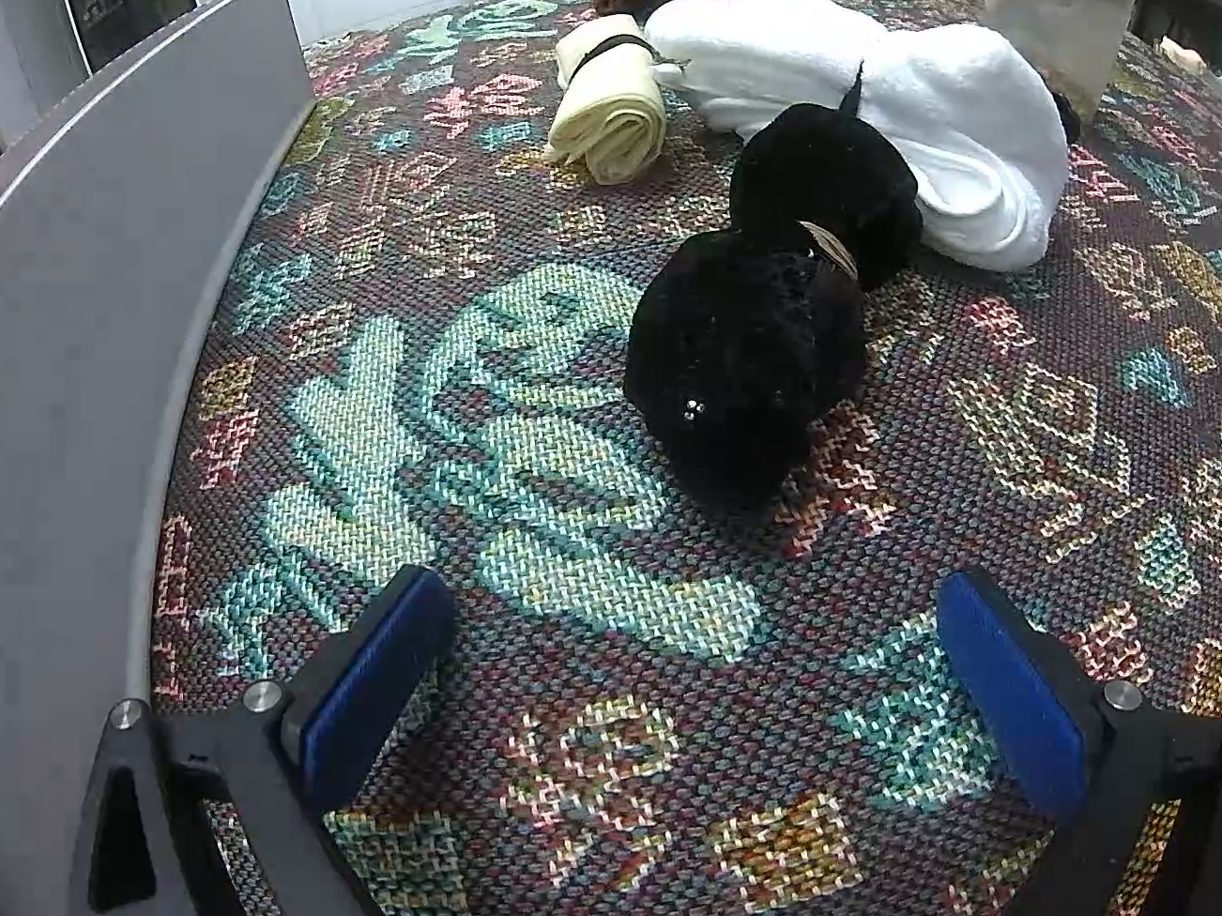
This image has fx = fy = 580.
which way would the white towel located at <974, 120> have to go, left or right, to be in the middle of the frame horizontally?
=> Left.
Which way across the photo must the black plush toy located at <745, 337> be dragged so that it reaches the white towel located at <974, 120>? Answer right or left.
=> Right.
Is the 10 cm finger gap wide enough to fit the black plush toy located at <745, 337>? True or false?
=> True.
In the image, is the black plush toy located at <745, 337> up or down from the white towel located at <974, 120>?
=> Down.
